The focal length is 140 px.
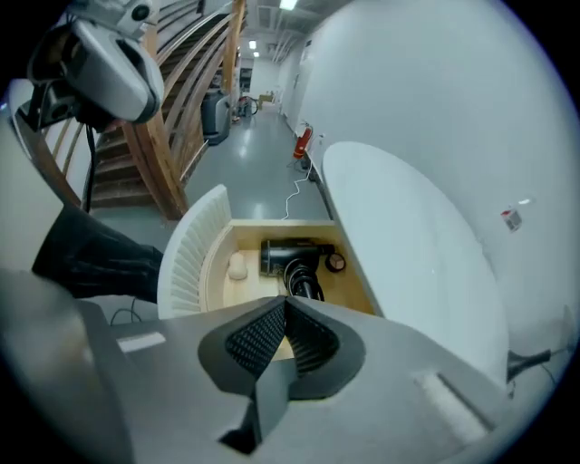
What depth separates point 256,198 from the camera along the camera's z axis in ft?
3.93

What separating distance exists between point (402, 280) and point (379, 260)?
0.03 m

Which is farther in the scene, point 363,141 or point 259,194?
point 259,194

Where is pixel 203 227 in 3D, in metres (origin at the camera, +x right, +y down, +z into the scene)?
(-0.119, 0.000, 0.179)

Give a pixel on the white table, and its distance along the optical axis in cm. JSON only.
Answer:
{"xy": [407, 227], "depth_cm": 12.4}

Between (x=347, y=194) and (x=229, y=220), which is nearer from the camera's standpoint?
(x=347, y=194)

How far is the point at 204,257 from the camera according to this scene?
20.0 centimetres

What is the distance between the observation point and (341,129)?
978mm

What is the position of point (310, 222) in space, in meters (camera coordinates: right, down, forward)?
(0.050, -0.011, 0.278)

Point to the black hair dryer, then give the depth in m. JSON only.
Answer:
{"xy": [292, 256], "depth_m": 0.268}

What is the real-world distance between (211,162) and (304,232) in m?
1.66

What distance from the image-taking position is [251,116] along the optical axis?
2.89 metres

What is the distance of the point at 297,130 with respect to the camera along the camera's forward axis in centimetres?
217.6

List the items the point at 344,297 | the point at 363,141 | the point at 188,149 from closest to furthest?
the point at 344,297
the point at 363,141
the point at 188,149

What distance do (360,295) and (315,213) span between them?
982 millimetres

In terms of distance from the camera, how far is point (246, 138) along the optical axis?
1954 mm

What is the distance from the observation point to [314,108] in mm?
1427

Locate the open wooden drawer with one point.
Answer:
(359, 275)

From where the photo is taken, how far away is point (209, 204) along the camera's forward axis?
17.8 centimetres

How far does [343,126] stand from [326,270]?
119.4 cm
